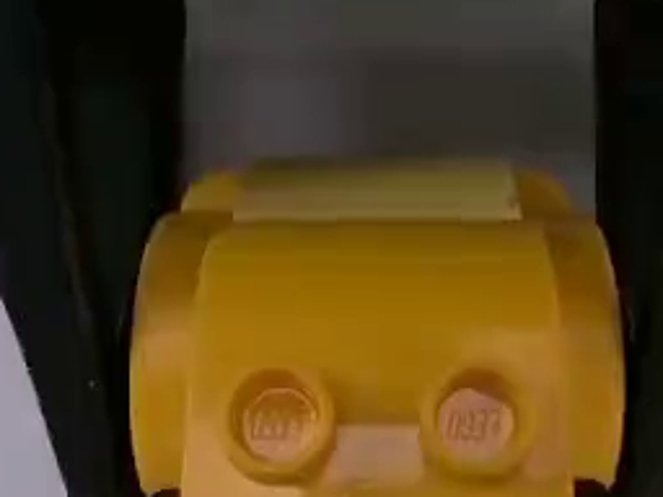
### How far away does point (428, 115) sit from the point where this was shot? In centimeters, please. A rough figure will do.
around 15 centimeters

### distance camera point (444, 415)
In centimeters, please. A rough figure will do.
around 8 centimeters

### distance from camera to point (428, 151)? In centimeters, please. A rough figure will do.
around 15 centimeters

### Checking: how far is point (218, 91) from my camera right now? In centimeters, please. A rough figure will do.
around 16 centimeters

